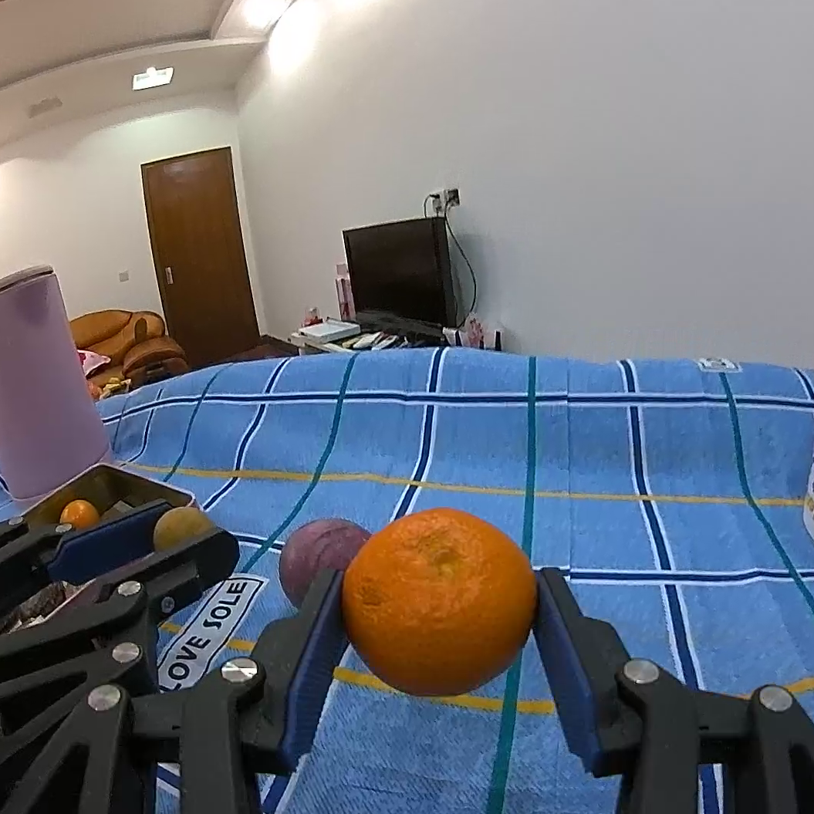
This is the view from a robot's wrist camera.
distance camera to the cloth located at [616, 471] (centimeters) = 31.1
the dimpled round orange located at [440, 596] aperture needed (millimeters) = 44
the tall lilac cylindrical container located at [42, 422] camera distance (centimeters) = 34.2
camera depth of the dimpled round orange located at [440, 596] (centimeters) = 9.7
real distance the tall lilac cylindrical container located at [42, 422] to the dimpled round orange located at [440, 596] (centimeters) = 46.0
